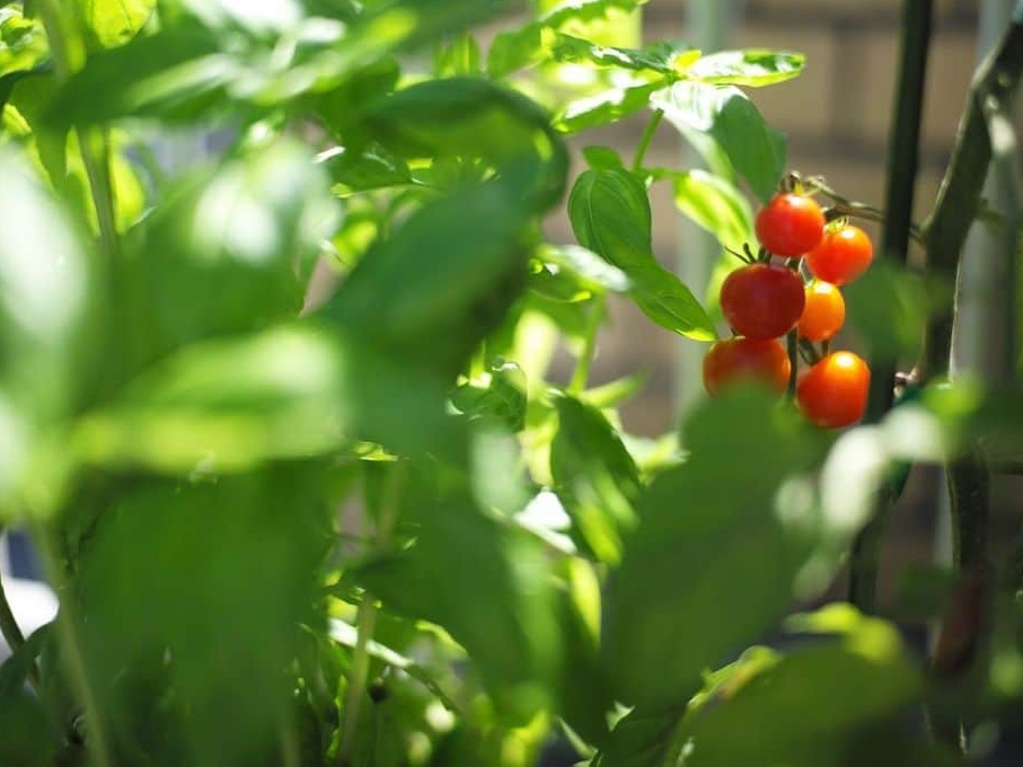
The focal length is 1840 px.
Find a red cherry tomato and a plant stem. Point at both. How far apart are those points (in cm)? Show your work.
Red cherry tomato: pixel (763, 299), depth: about 54.4 cm
Plant stem: pixel (356, 680), depth: about 53.4 cm
Gap across the image: about 16.3 cm
Depth gap = 54.4 - 53.4 = 1.0 cm
Total distance = sqrt(gap across the image^2 + depth gap^2) = sqrt(16.3^2 + 1.0^2) = 16.3 cm
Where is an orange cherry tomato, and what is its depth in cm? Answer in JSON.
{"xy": [747, 363], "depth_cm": 54.9}
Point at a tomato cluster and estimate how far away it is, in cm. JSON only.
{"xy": [795, 309], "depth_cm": 54.7}
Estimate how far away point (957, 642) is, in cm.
42.1
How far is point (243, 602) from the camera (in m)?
0.35
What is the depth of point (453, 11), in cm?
37.7
